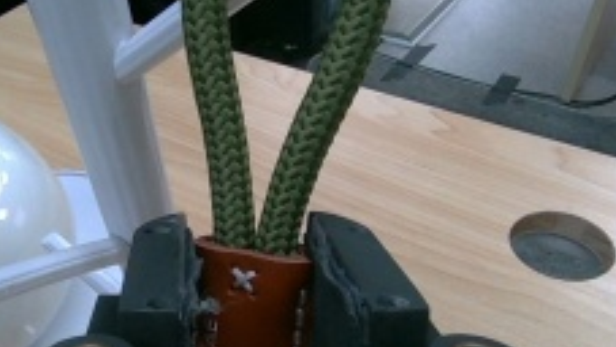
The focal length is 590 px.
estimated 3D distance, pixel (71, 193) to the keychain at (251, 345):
12.1 inches
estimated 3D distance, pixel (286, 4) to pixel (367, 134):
47.6 inches
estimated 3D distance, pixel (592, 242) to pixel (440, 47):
59.5 inches
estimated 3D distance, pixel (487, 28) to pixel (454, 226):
64.1 inches
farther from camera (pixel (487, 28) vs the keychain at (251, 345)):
pixel (487, 28)
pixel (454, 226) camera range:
13.8 inches
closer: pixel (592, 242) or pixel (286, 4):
pixel (592, 242)
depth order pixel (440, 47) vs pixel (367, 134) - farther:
pixel (440, 47)
